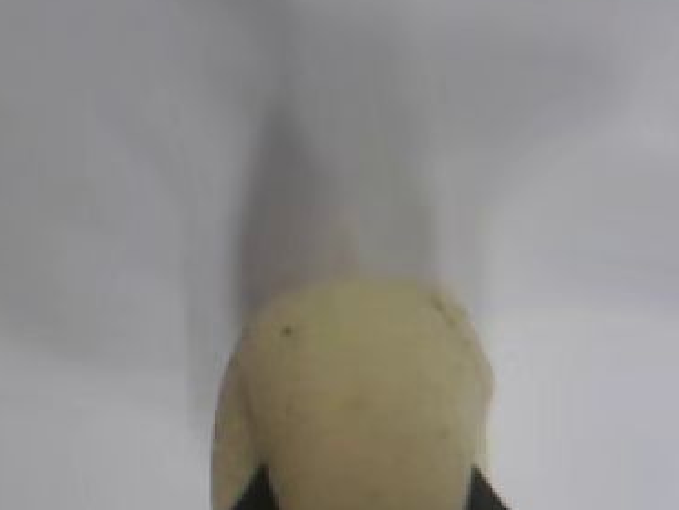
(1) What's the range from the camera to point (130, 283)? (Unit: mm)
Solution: 159 millimeters.
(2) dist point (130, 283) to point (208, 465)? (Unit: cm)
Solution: The distance is about 3.7 centimeters.
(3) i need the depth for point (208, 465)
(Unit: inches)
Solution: Somewhere near 6.7 inches.
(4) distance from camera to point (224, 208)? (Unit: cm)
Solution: 15.2 centimeters, roughly.
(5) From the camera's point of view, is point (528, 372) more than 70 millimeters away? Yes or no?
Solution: yes
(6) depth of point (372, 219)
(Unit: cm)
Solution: I'd say 14.9 centimeters.
